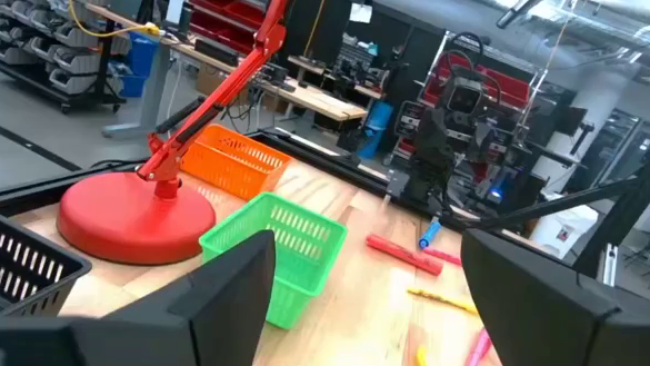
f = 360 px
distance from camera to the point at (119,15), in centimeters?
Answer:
243.6 cm.
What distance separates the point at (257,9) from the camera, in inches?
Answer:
204.4 in.
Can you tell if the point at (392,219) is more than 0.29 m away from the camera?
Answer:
Yes.
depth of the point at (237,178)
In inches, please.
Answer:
21.0 in.
